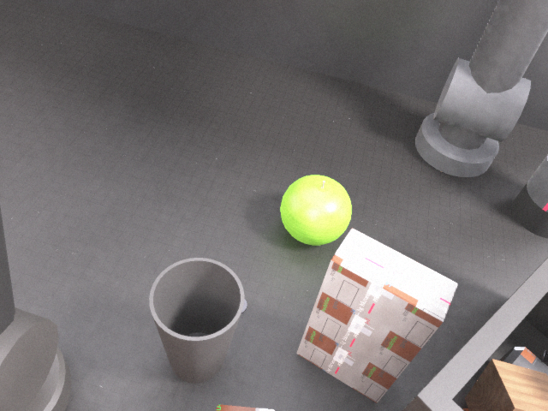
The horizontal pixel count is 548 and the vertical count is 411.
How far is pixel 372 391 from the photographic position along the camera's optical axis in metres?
0.444

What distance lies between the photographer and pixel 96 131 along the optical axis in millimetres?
649

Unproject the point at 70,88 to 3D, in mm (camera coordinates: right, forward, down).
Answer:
(-295, 701, -170)

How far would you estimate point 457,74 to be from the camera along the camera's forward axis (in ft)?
1.993

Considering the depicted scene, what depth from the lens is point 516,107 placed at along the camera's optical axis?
0.595 m

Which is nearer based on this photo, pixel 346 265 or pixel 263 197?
pixel 346 265

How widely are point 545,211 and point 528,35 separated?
0.690 ft

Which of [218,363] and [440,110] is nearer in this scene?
[218,363]

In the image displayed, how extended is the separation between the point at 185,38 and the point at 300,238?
467 mm

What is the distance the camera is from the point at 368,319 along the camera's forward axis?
1.236 feet

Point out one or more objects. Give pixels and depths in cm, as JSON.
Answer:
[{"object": "cup", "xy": [196, 312], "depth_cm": 45.1}, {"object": "box", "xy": [373, 314], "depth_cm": 36.9}]

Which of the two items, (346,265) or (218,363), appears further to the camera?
(218,363)

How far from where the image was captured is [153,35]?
81.9 cm

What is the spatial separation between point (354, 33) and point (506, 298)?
439mm

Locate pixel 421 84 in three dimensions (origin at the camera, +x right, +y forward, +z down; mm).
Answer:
(237, 773, -194)

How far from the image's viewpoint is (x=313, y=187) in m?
0.526

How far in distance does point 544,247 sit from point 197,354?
1.535ft

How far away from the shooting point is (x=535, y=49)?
1.860ft
